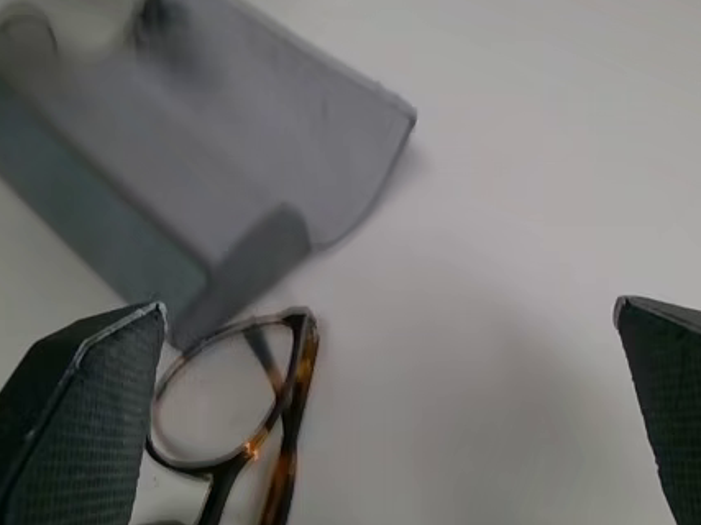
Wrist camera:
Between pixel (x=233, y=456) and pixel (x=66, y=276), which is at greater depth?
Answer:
Looks like pixel (x=66, y=276).
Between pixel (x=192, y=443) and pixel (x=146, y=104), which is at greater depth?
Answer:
Looks like pixel (x=146, y=104).
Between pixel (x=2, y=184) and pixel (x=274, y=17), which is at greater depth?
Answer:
Looks like pixel (x=274, y=17).
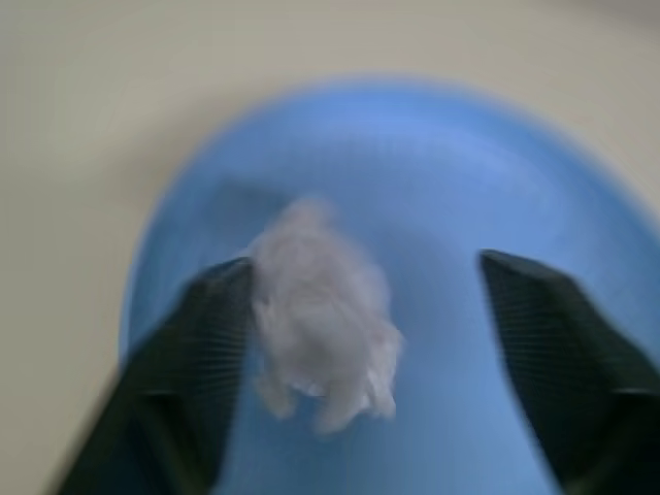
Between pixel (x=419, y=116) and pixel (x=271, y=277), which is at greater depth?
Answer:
Looks like pixel (x=419, y=116).
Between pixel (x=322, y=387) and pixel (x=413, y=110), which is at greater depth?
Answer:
Looks like pixel (x=413, y=110).
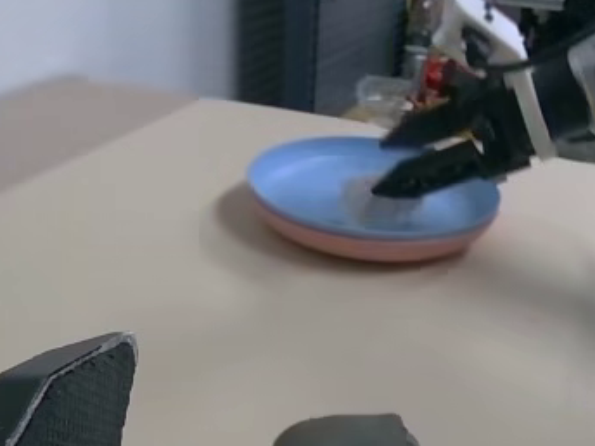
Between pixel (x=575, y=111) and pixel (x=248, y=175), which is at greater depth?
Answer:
Looks like pixel (x=248, y=175).
